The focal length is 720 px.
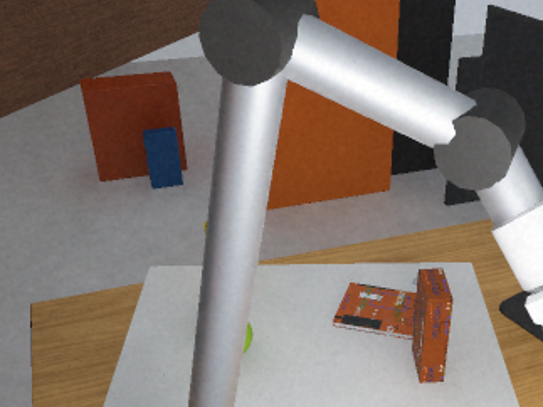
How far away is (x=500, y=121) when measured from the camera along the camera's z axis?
1.803ft

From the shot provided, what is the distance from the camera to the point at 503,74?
1210mm

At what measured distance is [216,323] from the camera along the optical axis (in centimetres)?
68.5

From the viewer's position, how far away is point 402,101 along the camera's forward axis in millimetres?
549

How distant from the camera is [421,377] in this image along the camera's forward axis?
3.619 feet

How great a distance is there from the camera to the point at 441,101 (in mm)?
555

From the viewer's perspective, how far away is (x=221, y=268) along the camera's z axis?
0.65m

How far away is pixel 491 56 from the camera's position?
1223 mm

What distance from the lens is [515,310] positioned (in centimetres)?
124.9
